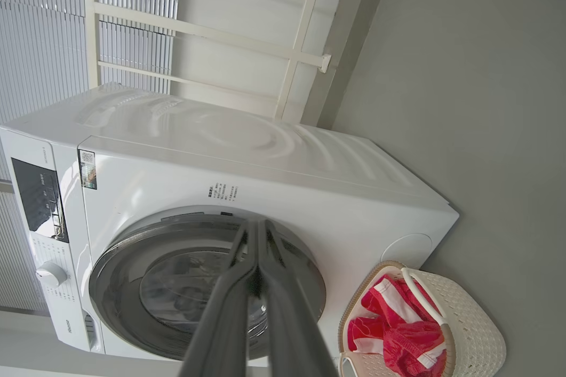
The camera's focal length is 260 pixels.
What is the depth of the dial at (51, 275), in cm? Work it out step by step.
Physical size ≈ 5.5 cm
Edges: (41, 265), (60, 284)
Size in pixels = √((60 − 41)² + (284 − 265)²) = 27 px
Depth = focal length × physical size ÷ size in pixels = 260 × 5.5 ÷ 27 = 53.0 cm
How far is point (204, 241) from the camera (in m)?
0.46
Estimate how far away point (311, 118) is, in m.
1.27
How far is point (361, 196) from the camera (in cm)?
47.0
